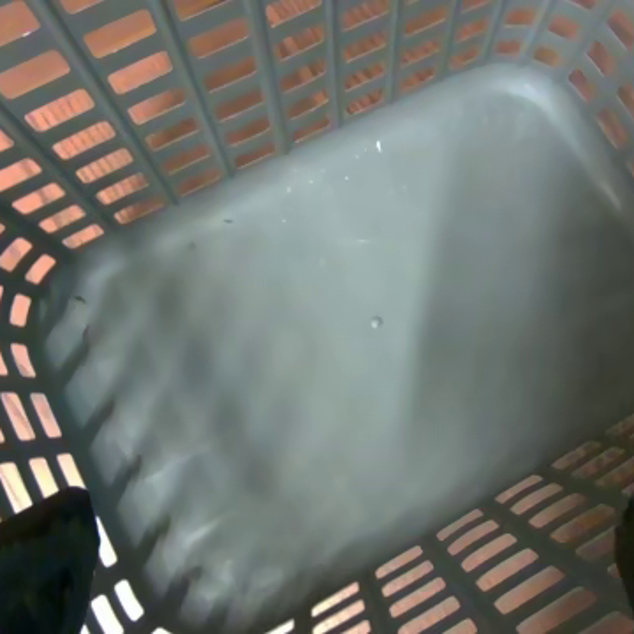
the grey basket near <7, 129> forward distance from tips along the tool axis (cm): 15
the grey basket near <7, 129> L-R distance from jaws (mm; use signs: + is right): -129
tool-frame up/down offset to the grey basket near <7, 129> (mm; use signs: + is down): -42
